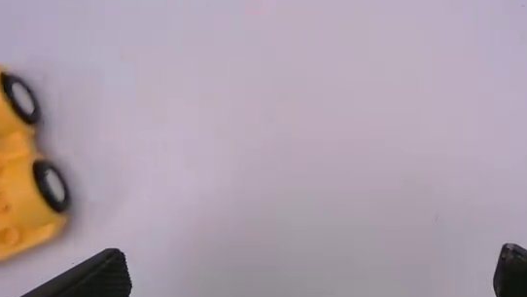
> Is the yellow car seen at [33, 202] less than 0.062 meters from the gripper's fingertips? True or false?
False
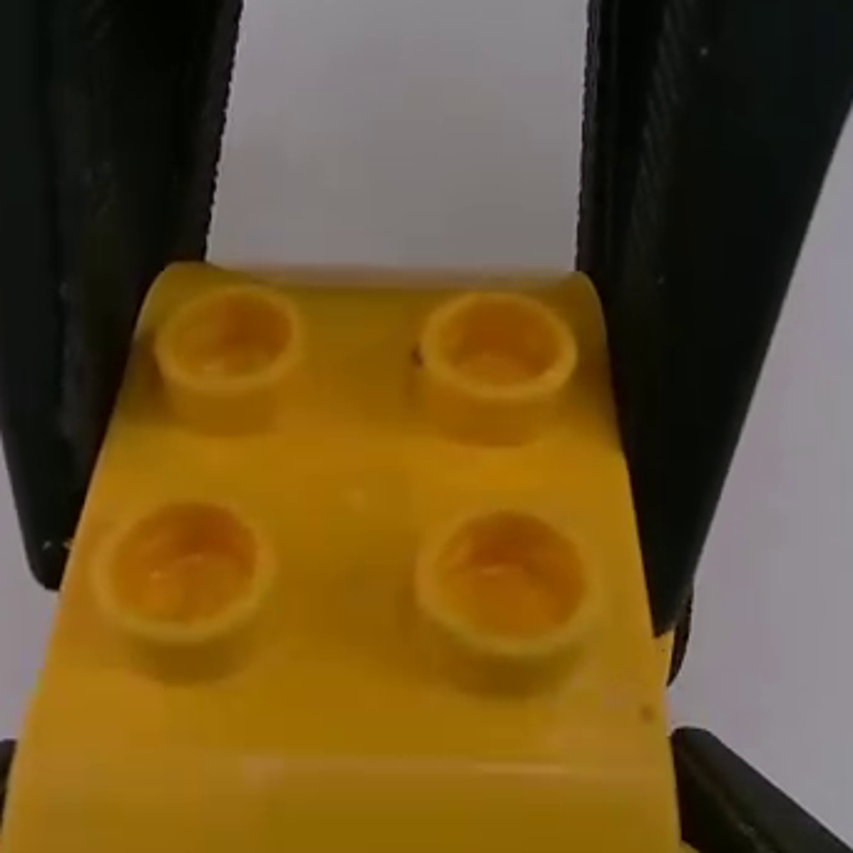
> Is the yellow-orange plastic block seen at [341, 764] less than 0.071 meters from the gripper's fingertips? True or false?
True
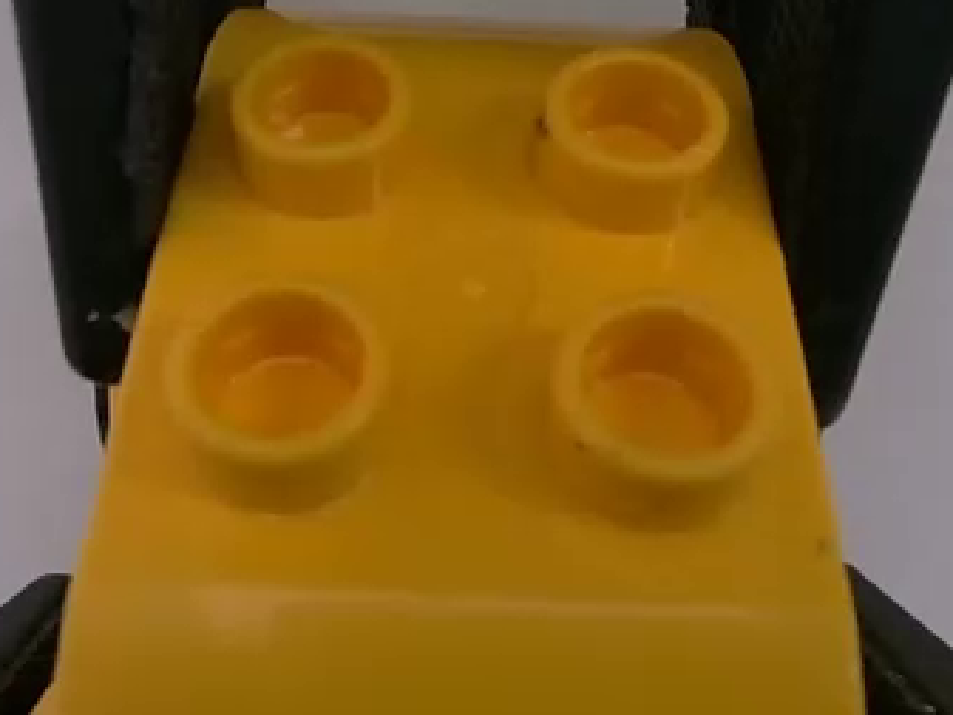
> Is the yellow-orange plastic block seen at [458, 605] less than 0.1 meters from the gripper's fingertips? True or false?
True
